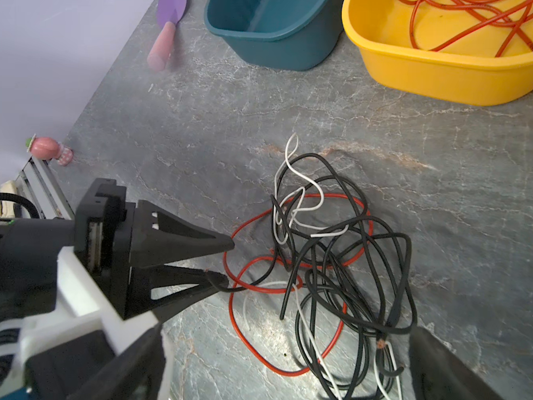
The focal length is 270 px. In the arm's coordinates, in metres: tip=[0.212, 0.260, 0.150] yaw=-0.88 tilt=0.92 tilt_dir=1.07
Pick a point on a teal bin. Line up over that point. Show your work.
Teal bin: at (274, 4)
Where the gripper would land: (355, 319)
Offset right in the image ~ -0.073 m
Offset up in the image ~ 0.362 m
Image right, in the arm's axes = (cos(yaw), sin(yaw)) = (cos(-0.88), sin(-0.88)) = (0.637, -0.771)
Image up, in the arm's axes = (-sin(yaw), cos(yaw)) = (0.771, 0.637)
Move = offset right * image right + offset up * image up = -0.073 * (0.637, -0.771) + 0.362 * (0.771, 0.637) = (0.233, 0.287) m
Goal = tip + move = (0.212, 0.260) + (0.233, 0.287) = (0.445, 0.547) m
Distance to move = sqrt(0.233**2 + 0.287**2) = 0.370 m
Lined up to begin with (within 0.02 m)? 0.370 >= 0.02, so no
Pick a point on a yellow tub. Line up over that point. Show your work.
Yellow tub: at (462, 74)
Where the gripper would land: (355, 319)
Offset right in the image ~ 0.095 m
Offset up in the image ~ 0.147 m
Image right, in the arm's axes = (cos(yaw), sin(yaw)) = (cos(-0.88), sin(-0.88)) = (0.637, -0.771)
Image up, in the arm's axes = (-sin(yaw), cos(yaw)) = (0.771, 0.637)
Move = offset right * image right + offset up * image up = 0.095 * (0.637, -0.771) + 0.147 * (0.771, 0.637) = (0.174, 0.020) m
Goal = tip + move = (0.212, 0.260) + (0.174, 0.020) = (0.386, 0.280) m
Distance to move = sqrt(0.174**2 + 0.020**2) = 0.175 m
Lined up to begin with (within 0.02 m)? 0.175 >= 0.02, so no
